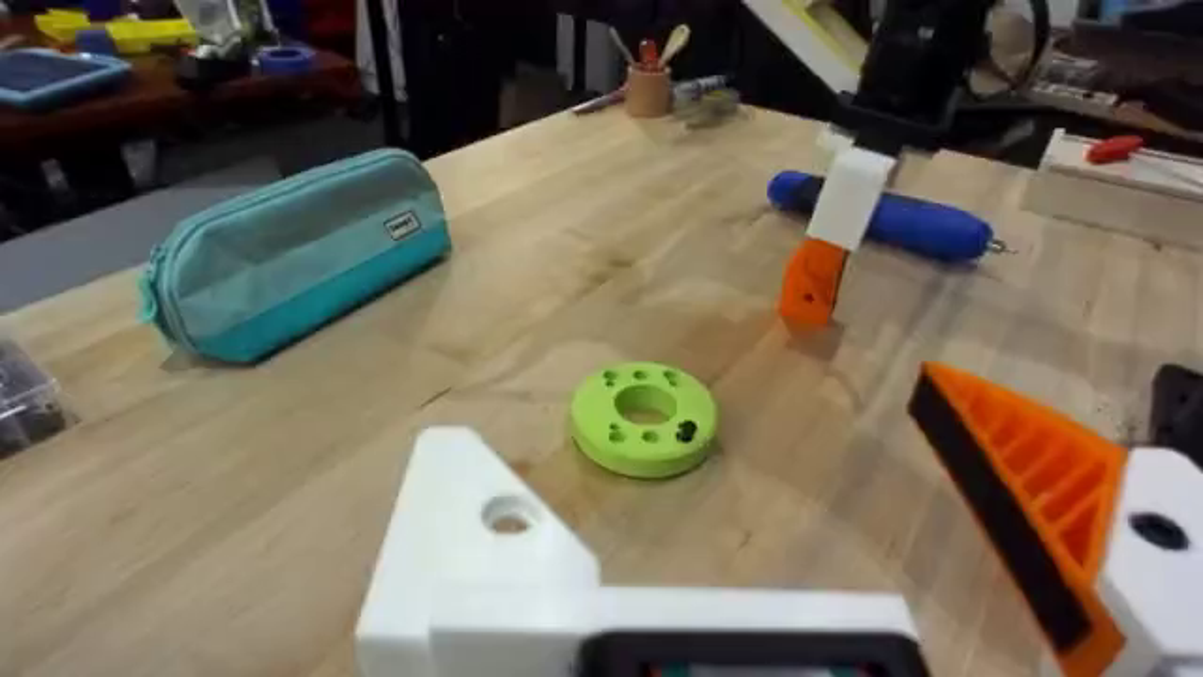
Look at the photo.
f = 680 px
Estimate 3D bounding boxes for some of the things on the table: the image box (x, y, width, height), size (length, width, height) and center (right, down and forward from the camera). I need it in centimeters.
- green round disc: [570, 363, 148, 117], [8.4, 8.2, 2.1], [2.5, 5.2, 41.7] cm

